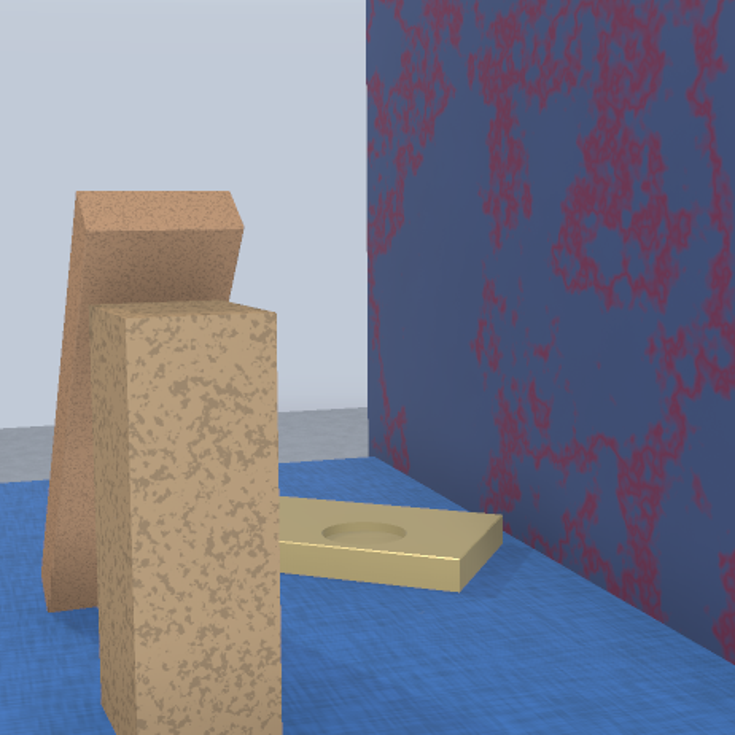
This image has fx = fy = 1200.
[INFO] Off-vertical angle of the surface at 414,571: 0 degrees
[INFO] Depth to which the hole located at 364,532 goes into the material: 0.004 metres
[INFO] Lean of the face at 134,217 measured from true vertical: 53 degrees
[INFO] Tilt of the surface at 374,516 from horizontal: 2 degrees
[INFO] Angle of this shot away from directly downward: 83 degrees
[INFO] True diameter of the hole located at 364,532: 0.037 metres
